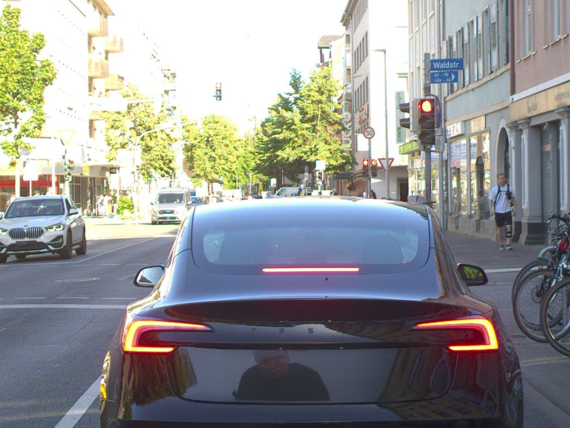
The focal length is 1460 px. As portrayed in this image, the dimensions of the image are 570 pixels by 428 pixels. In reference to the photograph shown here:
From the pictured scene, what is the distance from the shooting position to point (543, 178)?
37136 mm

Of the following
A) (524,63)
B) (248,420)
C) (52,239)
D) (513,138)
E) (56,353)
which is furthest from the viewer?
(513,138)

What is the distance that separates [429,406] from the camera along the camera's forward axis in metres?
5.75

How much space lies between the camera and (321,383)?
5720 millimetres

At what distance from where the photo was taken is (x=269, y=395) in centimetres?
571

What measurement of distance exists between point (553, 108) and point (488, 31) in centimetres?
1126

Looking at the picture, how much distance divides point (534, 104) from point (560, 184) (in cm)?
229

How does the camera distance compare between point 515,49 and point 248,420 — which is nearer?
point 248,420

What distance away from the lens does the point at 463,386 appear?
586 centimetres

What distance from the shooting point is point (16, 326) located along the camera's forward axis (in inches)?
648

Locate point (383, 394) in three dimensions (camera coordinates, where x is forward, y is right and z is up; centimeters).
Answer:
(565, 38, -70)

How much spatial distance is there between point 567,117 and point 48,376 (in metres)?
23.7

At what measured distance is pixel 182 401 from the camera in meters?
5.81

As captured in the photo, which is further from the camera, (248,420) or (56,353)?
(56,353)

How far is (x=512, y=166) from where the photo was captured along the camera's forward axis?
4291cm

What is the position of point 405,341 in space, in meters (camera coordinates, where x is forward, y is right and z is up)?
(5.57, 0.46, -0.49)

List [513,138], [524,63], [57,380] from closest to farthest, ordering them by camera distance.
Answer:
[57,380], [524,63], [513,138]

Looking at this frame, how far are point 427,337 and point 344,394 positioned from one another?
40 cm

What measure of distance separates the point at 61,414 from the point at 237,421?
14.8 feet

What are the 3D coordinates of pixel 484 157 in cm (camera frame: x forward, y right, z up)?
(4862, 667, 187)

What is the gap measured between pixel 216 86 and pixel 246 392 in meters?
59.2

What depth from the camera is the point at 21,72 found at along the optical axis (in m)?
44.6
